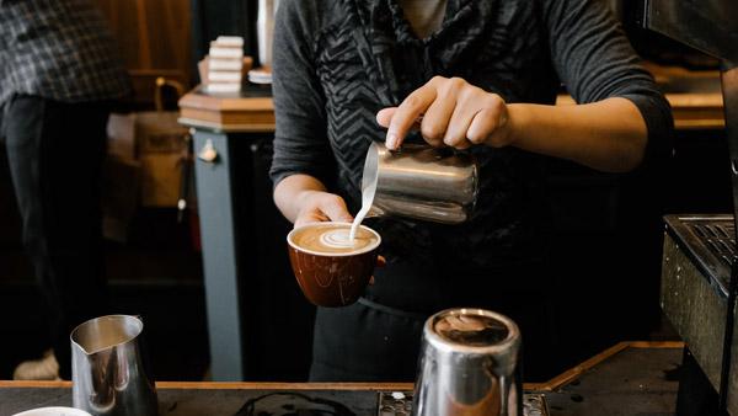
distance camera the point at (613, 49)
Tell me briefly.
1.41 m or so.
distance camera the point at (390, 196)
Tell me briefly.
1.28 m or so.
distance camera the brown ceramic cup
Tell me briefly.
1.26 m or so.
